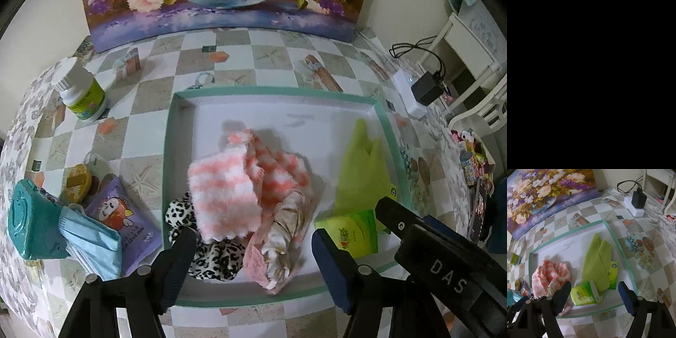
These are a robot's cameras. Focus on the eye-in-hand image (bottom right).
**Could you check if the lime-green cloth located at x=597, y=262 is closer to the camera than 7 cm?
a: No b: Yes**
a

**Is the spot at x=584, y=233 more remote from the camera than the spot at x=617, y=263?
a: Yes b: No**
a

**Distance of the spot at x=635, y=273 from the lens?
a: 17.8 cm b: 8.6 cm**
a

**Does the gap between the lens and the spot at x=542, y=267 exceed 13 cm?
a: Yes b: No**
a

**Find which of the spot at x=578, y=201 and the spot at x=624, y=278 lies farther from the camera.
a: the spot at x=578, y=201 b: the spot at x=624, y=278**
a

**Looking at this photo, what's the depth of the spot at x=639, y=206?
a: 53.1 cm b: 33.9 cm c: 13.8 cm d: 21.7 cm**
d

